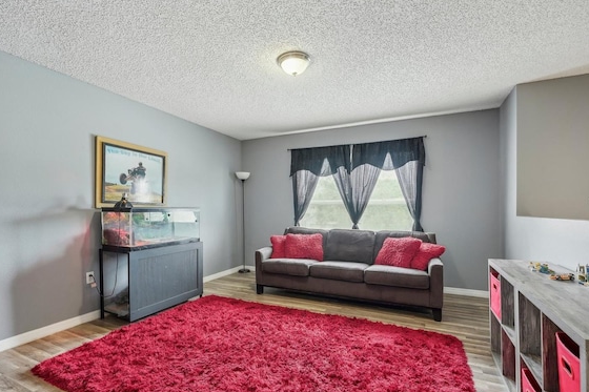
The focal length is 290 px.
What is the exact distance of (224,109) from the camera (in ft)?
12.7

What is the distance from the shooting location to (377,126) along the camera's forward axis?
4543 millimetres

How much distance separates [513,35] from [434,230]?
101 inches

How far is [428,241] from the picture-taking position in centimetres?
370

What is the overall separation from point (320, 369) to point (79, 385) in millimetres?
1579

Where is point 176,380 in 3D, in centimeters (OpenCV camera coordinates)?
(-78, 122, 190)

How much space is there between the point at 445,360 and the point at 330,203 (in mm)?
2977

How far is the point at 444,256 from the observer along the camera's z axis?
4.09 meters

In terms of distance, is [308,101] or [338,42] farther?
[308,101]

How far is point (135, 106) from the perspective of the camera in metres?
3.57

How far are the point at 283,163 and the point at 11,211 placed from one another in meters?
3.59

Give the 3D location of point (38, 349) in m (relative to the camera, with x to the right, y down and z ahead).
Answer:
(-2.12, 1.27, 2.36)

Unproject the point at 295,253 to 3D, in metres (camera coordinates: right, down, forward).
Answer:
(0.00, 0.81, 4.08)

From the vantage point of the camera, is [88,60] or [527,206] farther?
[527,206]

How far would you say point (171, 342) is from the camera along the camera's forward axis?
8.09ft

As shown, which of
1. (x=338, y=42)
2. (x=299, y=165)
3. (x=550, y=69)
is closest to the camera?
(x=338, y=42)

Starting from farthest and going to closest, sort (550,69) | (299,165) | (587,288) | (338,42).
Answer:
(299,165)
(550,69)
(338,42)
(587,288)

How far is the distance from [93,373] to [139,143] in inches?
101

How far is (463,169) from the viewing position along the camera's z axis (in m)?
4.02

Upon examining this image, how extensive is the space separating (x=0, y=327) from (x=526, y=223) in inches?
187

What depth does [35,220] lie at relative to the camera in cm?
261

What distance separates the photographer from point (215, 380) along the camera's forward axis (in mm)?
1908

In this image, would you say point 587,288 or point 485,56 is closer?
point 587,288
